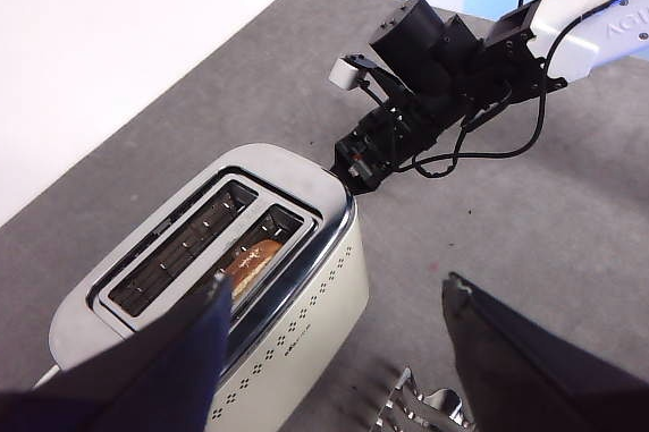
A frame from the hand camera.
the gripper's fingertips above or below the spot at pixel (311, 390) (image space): above
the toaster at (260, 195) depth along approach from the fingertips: 30.7 centimeters
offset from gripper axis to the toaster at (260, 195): 6.9 centimeters to the left; 9.3 centimeters down
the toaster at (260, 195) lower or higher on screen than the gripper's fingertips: higher
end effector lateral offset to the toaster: 6.9 centimeters to the left
